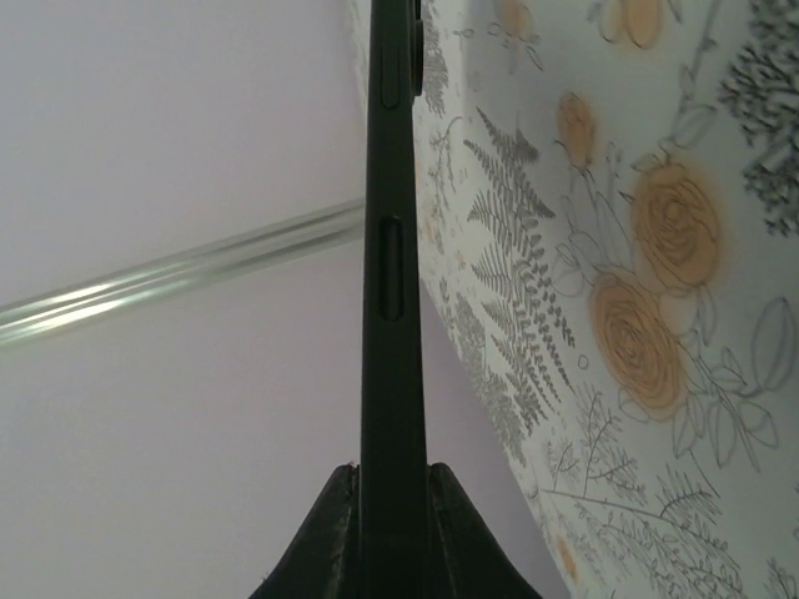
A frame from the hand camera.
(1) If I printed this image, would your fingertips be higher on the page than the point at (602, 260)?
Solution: no
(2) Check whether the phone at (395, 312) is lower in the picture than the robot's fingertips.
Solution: no
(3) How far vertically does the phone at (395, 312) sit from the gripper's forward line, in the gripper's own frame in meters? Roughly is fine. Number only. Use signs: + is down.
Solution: -0.03
